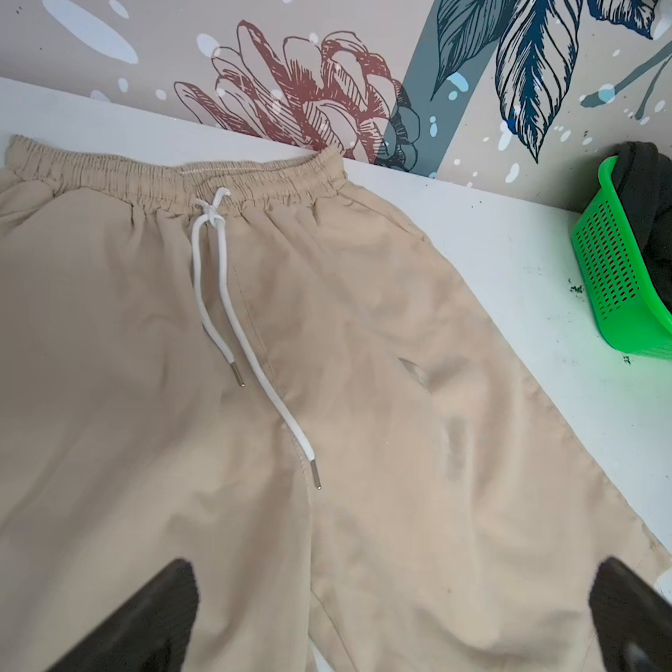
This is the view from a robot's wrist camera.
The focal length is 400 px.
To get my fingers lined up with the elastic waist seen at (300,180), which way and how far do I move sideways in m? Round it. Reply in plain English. The arm's lateral step to align the jaws with the elastic waist is 0.09 m to the left.
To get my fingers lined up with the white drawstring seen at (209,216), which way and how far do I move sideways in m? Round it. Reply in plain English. The arm's lateral step to align the jaws with the white drawstring seen at (209,216) is 0.16 m to the left.
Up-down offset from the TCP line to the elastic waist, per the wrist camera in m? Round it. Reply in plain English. The up/down offset of the elastic waist from the tool axis, in the tool frame, is 0.05 m up.
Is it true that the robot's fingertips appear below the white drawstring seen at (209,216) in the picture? Yes.
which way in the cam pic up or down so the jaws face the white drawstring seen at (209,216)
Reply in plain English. To point straight at the white drawstring seen at (209,216), the robot's hand shifts in its camera picture up.
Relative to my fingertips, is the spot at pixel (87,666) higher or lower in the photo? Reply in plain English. The spot at pixel (87,666) is lower in the photo.
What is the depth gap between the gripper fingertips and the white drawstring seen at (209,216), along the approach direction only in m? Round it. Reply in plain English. In the pointing direction, the distance still to close between the jaws and the white drawstring seen at (209,216) is 0.31 m.
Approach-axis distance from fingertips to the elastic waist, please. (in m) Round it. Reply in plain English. The along-axis distance from the fingertips to the elastic waist works out to 0.40 m.
